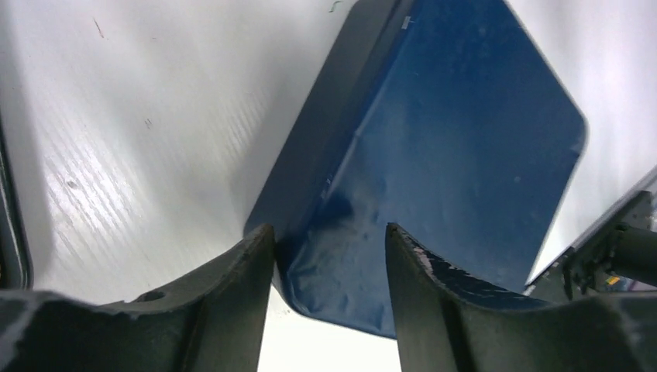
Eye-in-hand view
**How distant is the spot at (57, 168) from the spot at (376, 54)? Report lengths in meters.**
0.151

**how about the spot at (169, 148), is it farther than 0.07 m from the camera
Return a boolean.**
true

**For this image, is the camera closer to the spot at (523, 250) or not, when compared with the spot at (180, 146)? Return a boolean.**
false

**What is the Euclidean distance between the spot at (169, 148) and the spot at (94, 32)? Report lengths in meters.**
0.058

**Estimate depth: the spot at (94, 32). Report lengths in meters.**
0.145

**What's the distance from my viewpoint to the spot at (376, 54)? Report lengths in meters.**
0.150

**What is the range offset of the spot at (57, 168) behind the spot at (251, 356)? Report lengths in meters.**
0.048

